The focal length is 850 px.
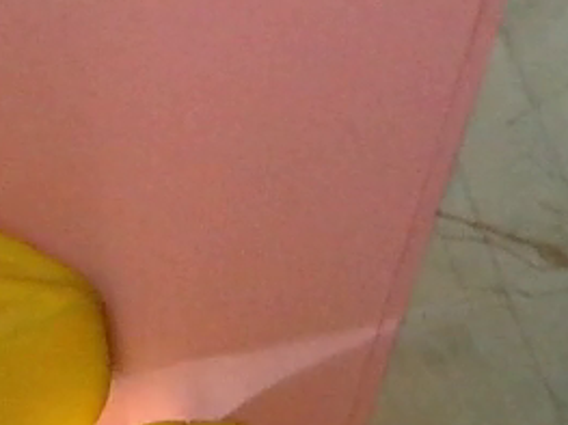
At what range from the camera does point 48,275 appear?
0.088 metres

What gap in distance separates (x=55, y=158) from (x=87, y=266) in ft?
0.039

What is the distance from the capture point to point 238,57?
66 millimetres

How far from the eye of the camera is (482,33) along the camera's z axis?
2.09 inches

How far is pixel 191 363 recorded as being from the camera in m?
0.084

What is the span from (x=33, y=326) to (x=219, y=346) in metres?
0.018

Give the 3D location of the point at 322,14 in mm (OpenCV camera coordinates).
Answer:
(3, -14, 60)

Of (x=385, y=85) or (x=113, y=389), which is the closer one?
(x=385, y=85)

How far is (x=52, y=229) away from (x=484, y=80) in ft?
0.171

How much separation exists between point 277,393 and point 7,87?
0.136ft

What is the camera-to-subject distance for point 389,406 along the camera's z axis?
70 mm

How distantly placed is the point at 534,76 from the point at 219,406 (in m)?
0.046

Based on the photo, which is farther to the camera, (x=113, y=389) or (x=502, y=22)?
(x=113, y=389)

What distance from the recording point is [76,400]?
87mm

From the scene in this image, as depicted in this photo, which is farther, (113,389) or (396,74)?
(113,389)

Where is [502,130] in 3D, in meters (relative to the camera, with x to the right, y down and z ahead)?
(0.014, -0.005, 0.055)

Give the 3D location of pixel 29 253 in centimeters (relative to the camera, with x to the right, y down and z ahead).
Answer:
(-2.8, 0.5, 9.1)

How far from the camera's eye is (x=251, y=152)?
6.9cm

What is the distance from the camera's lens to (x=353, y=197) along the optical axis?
0.064 m

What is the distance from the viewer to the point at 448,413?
0.218 ft

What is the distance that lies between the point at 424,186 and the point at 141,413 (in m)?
0.046
